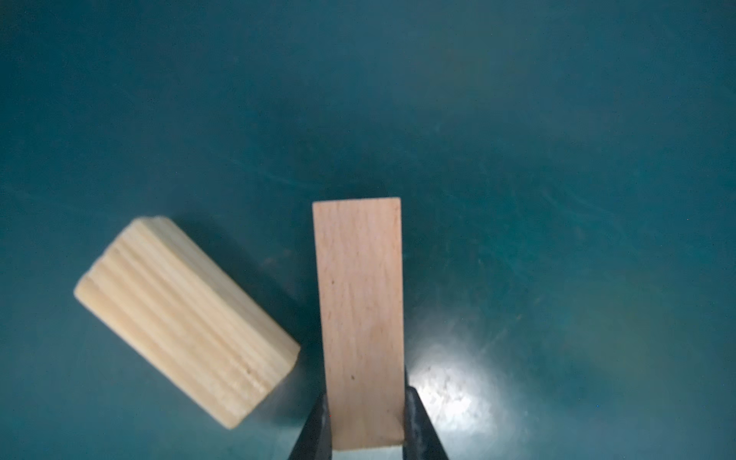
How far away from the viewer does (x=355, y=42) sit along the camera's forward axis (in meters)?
0.080

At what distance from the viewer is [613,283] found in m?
0.096

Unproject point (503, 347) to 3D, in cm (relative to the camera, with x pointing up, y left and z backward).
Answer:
(-3.2, -5.4, -9.8)

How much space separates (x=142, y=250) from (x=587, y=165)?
0.473 ft

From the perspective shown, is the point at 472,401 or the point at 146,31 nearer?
the point at 146,31

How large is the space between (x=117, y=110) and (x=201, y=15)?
0.122 ft

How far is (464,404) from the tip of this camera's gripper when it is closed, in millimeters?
42

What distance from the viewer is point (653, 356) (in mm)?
102

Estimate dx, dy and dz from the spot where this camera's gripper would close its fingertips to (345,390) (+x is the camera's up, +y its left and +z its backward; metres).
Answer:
(0.012, 0.004, 0.013)

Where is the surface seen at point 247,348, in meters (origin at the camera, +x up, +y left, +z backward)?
(-0.026, 0.035, -0.078)

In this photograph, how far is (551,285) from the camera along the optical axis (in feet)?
0.312

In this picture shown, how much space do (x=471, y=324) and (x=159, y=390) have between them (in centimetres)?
11.7

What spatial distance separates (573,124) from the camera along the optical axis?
86 millimetres

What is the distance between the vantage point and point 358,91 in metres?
0.082

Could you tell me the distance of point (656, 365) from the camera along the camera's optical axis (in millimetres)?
102

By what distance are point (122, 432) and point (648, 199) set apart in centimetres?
20.8

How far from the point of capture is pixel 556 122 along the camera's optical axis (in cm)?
8.6

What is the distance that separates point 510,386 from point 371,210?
86 mm

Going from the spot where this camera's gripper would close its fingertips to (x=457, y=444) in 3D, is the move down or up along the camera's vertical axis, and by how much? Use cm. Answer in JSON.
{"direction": "down", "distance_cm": 1.9}

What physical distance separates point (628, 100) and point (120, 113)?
6.45 inches

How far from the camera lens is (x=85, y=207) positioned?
0.084 meters

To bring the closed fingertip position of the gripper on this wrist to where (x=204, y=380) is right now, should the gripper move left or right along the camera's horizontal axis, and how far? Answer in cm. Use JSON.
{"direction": "left", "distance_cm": 4.8}

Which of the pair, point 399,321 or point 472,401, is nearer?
point 399,321

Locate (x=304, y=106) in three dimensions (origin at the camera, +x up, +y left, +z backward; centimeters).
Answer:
(4.4, 1.8, -8.2)
